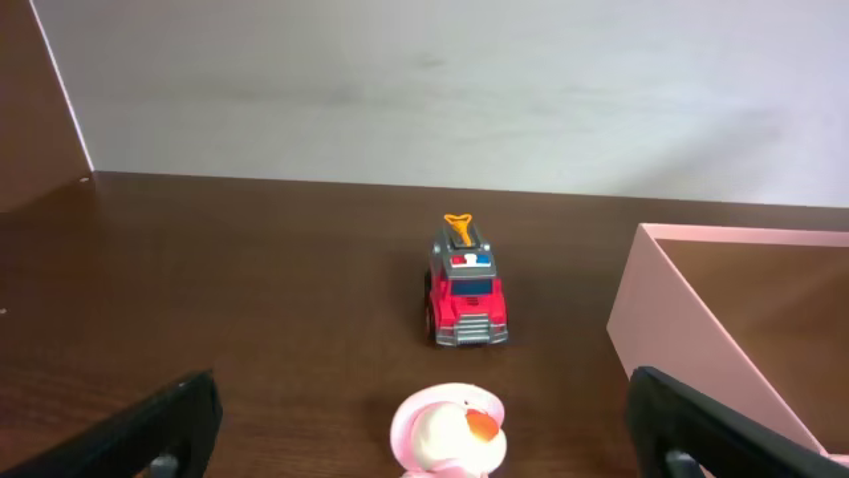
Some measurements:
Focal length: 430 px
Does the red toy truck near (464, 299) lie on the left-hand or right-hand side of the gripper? Right
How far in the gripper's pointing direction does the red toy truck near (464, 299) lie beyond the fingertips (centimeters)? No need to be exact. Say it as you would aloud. Twenty-one centimetres
